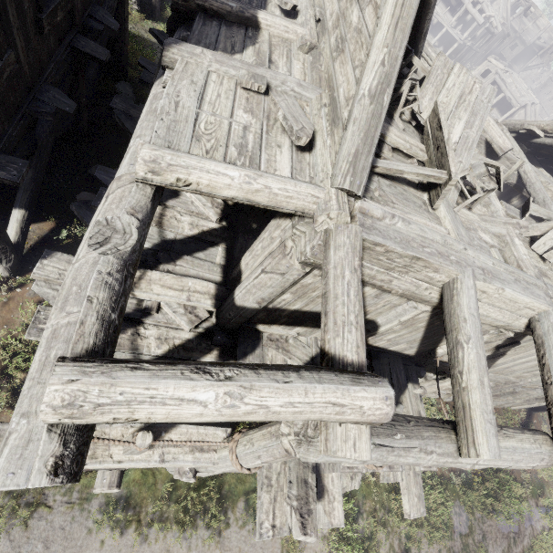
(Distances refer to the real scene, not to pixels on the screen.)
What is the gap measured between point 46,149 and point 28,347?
4.21 metres

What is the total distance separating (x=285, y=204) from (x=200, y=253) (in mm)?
2965

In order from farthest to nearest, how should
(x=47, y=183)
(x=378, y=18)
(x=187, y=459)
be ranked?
1. (x=47, y=183)
2. (x=187, y=459)
3. (x=378, y=18)

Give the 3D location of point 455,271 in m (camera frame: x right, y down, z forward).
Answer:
(2.58, -0.07, 4.15)

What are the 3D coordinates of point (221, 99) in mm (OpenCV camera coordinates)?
(-761, -2441, 4040)

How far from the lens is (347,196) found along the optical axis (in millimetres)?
3586

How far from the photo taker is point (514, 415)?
1317cm

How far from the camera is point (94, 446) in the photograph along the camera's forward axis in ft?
12.5

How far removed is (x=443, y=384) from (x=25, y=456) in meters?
10.7

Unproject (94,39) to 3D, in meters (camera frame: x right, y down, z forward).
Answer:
(-5.01, -6.53, 8.11)

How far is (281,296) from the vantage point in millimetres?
4676

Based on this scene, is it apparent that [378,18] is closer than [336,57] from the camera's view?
Yes

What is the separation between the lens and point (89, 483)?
5.50m

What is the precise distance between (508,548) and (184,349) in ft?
42.6

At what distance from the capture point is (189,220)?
6136 mm

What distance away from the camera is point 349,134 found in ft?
11.5

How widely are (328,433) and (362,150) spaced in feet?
10.1

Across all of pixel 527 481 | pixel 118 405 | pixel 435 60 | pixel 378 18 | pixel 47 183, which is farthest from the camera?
pixel 527 481

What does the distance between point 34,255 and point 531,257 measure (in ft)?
35.9

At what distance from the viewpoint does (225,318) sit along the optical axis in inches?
203

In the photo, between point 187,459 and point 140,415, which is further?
point 187,459

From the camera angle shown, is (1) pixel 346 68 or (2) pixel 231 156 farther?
(1) pixel 346 68

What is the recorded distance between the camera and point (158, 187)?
136 inches
